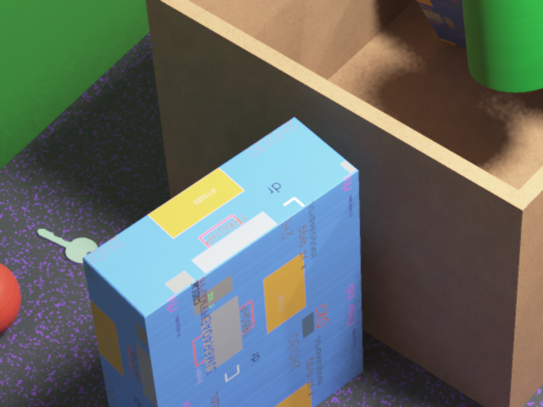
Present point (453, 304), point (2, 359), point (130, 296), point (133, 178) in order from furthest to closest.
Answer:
point (133, 178) > point (2, 359) > point (453, 304) > point (130, 296)

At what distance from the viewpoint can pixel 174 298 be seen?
1261 mm

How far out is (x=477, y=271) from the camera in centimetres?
135.2

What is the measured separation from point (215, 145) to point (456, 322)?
207 millimetres

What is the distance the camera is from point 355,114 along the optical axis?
1.331 metres

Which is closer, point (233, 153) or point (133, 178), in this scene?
point (233, 153)

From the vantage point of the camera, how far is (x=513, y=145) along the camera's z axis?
159.6 cm

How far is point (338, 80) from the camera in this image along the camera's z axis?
5.401ft

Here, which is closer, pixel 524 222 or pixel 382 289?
pixel 524 222

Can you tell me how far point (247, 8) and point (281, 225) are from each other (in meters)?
0.256

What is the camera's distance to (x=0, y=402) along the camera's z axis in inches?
58.01

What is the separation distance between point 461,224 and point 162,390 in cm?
20.8

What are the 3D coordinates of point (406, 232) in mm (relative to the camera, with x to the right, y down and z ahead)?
(86, 19, 1379)

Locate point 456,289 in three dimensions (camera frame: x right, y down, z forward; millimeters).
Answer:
(117, 55, 1383)

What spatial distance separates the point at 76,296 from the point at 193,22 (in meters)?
0.243

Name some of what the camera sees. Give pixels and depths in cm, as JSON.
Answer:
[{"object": "box", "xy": [237, 285], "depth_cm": 129.9}]

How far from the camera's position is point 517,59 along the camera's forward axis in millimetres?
1455

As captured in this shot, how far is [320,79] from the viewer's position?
1351mm
